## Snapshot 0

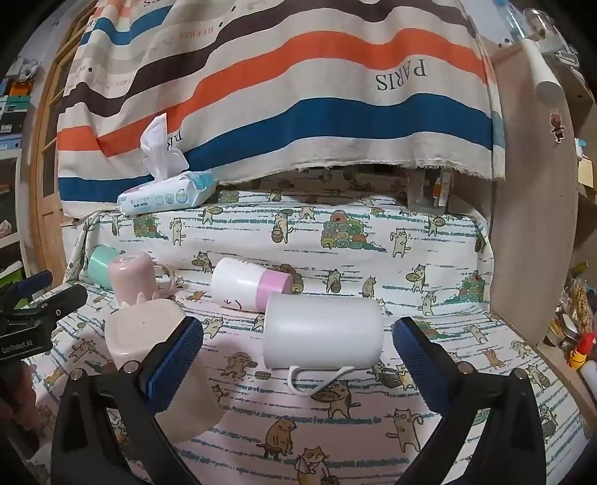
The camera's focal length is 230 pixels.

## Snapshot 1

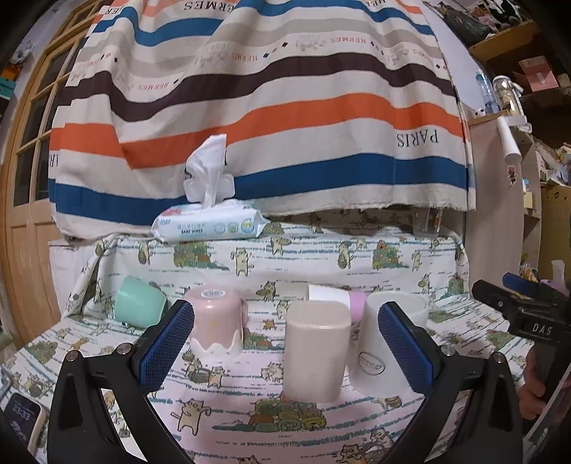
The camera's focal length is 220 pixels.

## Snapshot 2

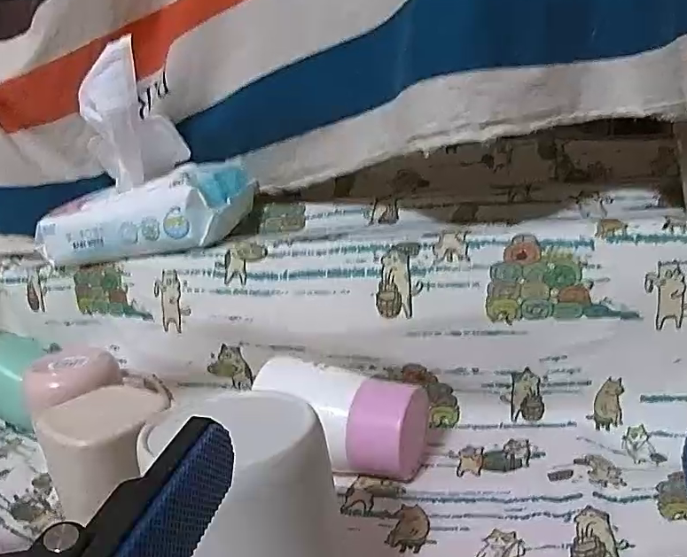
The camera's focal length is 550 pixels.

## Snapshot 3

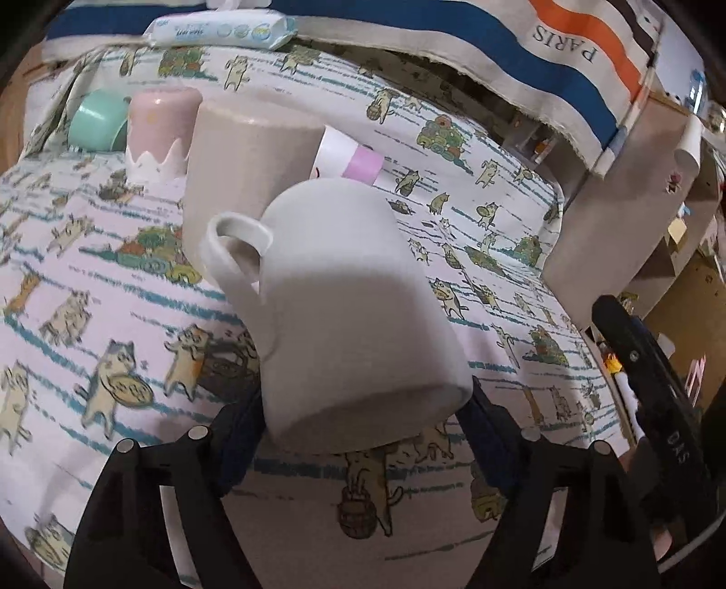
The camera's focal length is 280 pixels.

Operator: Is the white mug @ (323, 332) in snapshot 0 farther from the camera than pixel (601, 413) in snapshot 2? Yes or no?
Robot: no
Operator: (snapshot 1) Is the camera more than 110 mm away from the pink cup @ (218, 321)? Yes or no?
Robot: yes
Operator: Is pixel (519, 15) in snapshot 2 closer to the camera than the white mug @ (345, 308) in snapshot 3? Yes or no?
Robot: no
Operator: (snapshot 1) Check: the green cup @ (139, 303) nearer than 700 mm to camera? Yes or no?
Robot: yes
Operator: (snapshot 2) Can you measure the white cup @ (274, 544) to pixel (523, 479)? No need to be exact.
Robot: 205 mm
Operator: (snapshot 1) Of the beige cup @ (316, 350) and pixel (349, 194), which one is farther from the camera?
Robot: pixel (349, 194)
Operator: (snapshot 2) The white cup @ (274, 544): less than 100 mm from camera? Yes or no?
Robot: no
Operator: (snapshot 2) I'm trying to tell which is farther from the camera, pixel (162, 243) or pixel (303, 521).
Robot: pixel (162, 243)
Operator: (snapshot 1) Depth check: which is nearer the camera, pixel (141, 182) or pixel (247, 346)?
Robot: pixel (247, 346)
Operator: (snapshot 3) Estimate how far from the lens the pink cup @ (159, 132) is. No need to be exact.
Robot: 173 mm
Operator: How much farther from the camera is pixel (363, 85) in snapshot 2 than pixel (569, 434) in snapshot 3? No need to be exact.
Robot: 241 mm
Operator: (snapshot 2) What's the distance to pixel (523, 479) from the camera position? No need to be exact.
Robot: 323 mm
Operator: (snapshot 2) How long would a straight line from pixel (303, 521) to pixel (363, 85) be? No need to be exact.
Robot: 349 mm
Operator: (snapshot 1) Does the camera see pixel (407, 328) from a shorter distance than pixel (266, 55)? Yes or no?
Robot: yes
